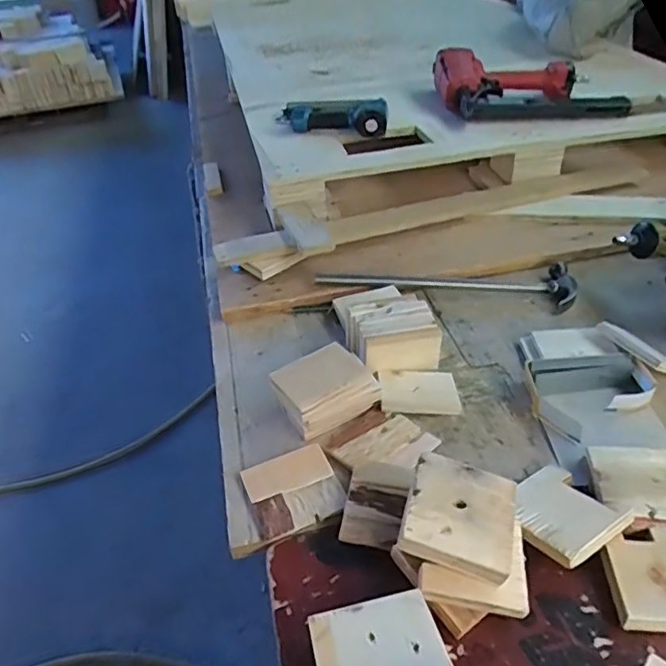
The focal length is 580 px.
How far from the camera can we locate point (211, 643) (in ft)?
3.508

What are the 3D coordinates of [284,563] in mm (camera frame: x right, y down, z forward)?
(-43, 207, 518)

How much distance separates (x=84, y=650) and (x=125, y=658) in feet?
0.375

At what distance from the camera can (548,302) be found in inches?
30.81

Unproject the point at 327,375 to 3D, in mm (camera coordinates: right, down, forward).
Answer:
(-6, 45, 617)

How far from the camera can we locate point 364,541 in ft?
1.674

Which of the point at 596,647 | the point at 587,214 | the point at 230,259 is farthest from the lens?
the point at 587,214

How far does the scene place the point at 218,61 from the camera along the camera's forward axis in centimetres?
210.6

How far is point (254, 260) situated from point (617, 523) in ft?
1.834

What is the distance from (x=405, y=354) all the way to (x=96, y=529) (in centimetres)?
92.6

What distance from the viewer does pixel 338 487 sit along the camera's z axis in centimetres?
57.3

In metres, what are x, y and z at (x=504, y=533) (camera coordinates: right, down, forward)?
(0.139, 0.163, 0.466)

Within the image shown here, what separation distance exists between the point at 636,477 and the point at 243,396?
1.399ft

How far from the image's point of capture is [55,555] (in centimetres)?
121.3

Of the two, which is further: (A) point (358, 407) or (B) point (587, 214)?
(B) point (587, 214)

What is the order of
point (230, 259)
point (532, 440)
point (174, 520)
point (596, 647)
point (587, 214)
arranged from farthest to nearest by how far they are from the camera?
point (174, 520) > point (587, 214) > point (230, 259) > point (532, 440) > point (596, 647)

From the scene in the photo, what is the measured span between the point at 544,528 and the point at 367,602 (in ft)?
0.563

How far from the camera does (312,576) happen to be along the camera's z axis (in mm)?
504

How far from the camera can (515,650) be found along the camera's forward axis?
0.447 meters

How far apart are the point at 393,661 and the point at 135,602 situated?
0.897 m

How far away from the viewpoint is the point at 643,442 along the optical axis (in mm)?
580

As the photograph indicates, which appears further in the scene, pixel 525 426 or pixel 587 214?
pixel 587 214

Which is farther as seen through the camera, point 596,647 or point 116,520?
point 116,520
